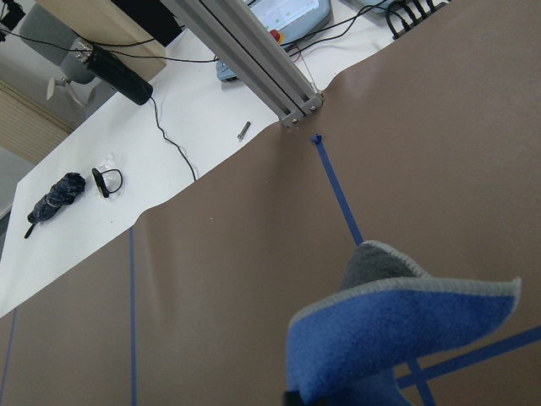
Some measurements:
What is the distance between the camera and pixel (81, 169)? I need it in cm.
The depth is 121.2 cm.
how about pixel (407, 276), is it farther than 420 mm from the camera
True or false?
False
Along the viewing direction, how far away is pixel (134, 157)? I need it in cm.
Around 104.7 cm.
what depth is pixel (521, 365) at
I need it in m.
The depth is 0.327 m.
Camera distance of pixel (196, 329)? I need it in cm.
I'd say 55.1 cm.
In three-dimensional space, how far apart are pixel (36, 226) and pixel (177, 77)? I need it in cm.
approx 66.3 cm
